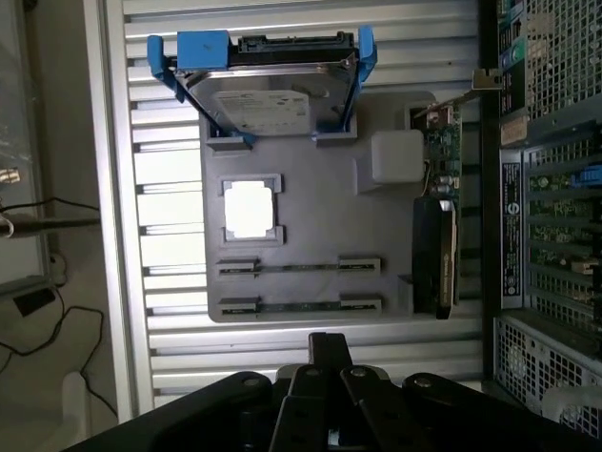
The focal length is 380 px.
### Estimate the distance from the camera to the grey holder at (310, 237). I need it in cm. Number only.
34.7

### What depth would a depth sensor at the camera report for the surface at (203, 348), in cm? Number only.
36.6

### Report the depth value at the hard drive at (270, 97). I need it in cm. Number only.
23.6

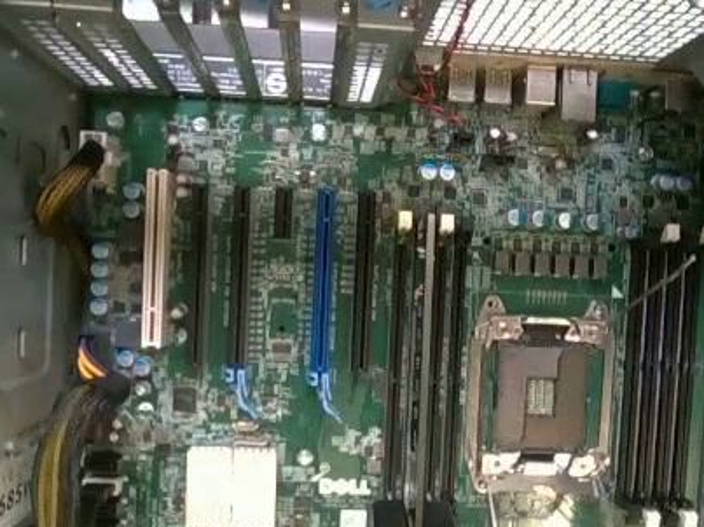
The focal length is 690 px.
### Estimate the distance from the camera to the empty processor socket at (544, 395). I need it in cm. Number only.
35.2

### What depth would a depth sensor at the camera report for the surface at (296, 205), in cm? Number only.
35.0

### Report the depth value at the surface at (158, 515). I need it in cm. Number only.
34.0

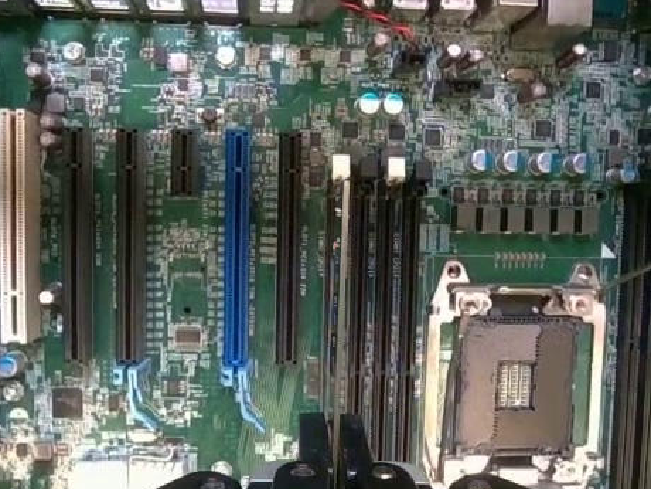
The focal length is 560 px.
### Estimate the distance from the camera to the silver-framed empty CPU socket at (524, 377). I need it in cm. Number only.
23.5

### What depth would a depth sensor at the camera report for the surface at (262, 199), in cm? Number only.
22.1

### Report the depth value at the surface at (27, 373). I need it in cm. Number only.
21.0

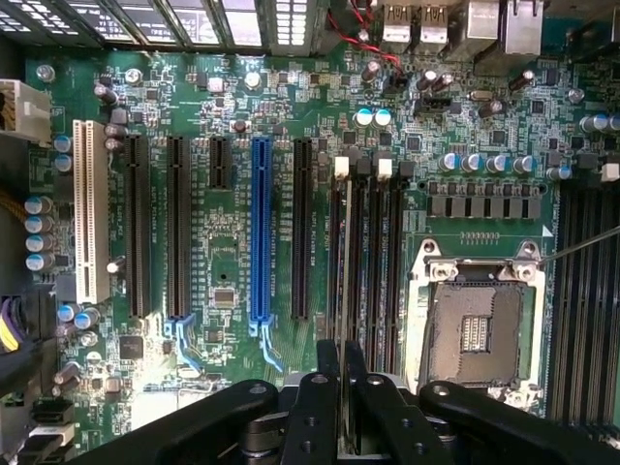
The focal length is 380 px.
### Estimate the distance from the camera to the surface at (593, 32). I need it in cm. Number only.
18.6

### What depth would a depth sensor at the camera report for the empty CPU socket at (475, 329), in cm? Number only.
20.5

### Report the depth value at the surface at (465, 355). I need it in cm. Number only.
20.5

